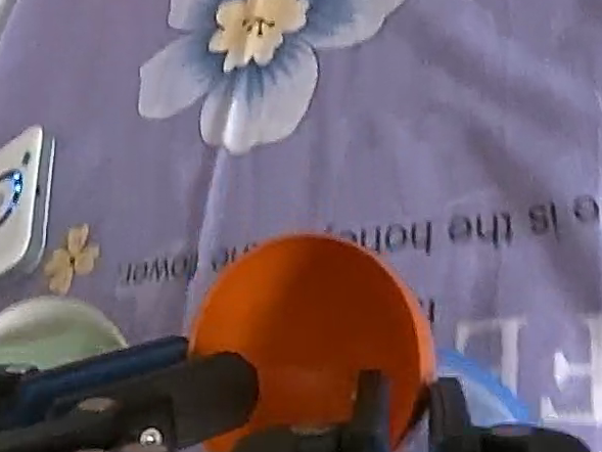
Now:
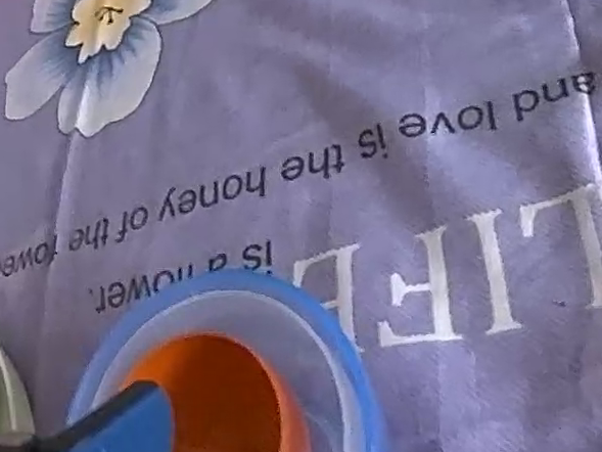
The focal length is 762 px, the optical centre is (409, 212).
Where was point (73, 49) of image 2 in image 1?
[217, 55]
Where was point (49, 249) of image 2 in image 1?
[189, 263]
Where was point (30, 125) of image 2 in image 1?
[167, 127]
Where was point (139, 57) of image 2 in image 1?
[293, 80]
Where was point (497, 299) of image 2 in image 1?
out of view
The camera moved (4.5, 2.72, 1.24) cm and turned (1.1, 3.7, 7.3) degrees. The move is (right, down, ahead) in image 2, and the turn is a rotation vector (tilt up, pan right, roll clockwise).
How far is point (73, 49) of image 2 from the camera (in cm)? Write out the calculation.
Same point in image 1: (217, 55)
Lens distortion: too large to triangulate
Estimated depth ≈ 38.2 cm
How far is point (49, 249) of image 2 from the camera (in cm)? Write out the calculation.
Same point in image 1: (189, 263)
Lens distortion: too large to triangulate
Estimated depth ≈ 31.5 cm
